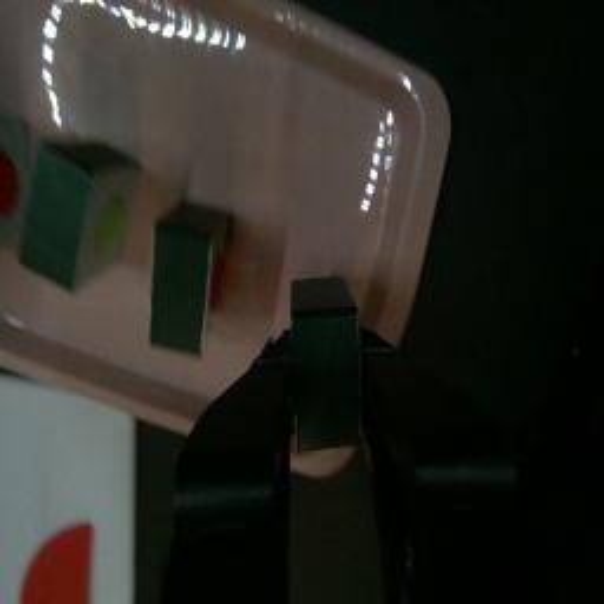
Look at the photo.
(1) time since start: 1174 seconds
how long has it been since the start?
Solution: it's been 1174 seconds since the start.
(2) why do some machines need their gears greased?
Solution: grease cuts down friction and wear where the gear teeth rub together.
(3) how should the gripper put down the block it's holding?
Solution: lower it gently until it rests flat, then open the jaws slowly so it doesn't tip over.
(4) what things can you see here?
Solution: a shiny tray, some blocks, a black gripper and a white item with a red shape
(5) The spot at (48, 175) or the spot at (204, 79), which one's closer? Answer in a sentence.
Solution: The spot at (48, 175) is closer.
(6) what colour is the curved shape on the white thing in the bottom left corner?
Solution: red
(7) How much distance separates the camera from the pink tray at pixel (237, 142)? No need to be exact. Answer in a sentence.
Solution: I'd say 166 millimeters.
